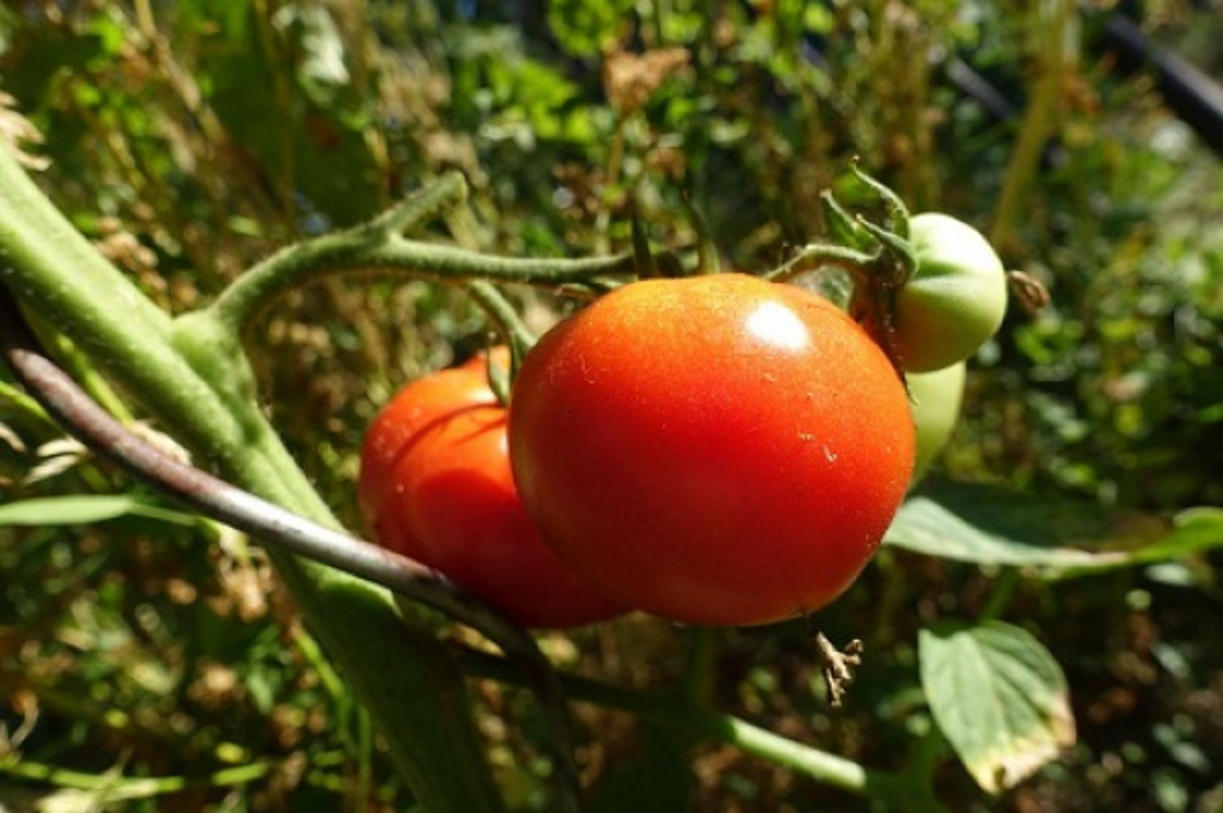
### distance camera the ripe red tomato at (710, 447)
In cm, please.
I'd estimate 26.3cm.

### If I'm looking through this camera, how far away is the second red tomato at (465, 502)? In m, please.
0.308m.

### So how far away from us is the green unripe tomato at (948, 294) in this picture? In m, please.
Estimated at 0.280m.

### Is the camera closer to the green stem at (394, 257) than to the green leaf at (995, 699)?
Yes.

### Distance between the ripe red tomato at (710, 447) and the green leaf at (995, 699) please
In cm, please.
About 11.0cm apart.

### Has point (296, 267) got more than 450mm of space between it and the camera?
No.

